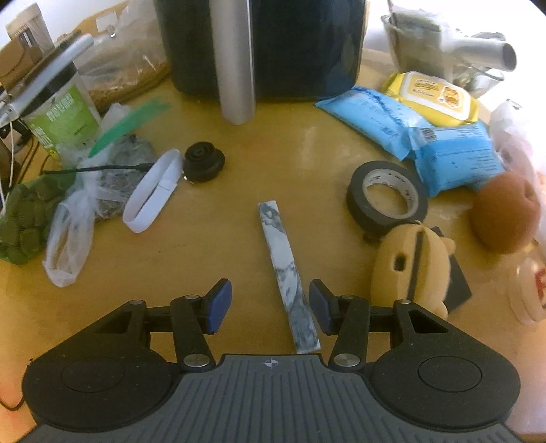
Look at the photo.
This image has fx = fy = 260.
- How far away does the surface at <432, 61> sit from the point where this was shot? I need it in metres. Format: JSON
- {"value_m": 0.232}
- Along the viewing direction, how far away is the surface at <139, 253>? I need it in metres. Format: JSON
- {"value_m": 0.194}
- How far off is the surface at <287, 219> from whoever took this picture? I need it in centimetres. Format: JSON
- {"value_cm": 20.5}
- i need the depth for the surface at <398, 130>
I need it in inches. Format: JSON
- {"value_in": 9.0}
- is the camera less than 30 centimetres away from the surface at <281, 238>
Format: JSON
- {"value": true}
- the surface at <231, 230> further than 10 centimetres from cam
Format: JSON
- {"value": true}
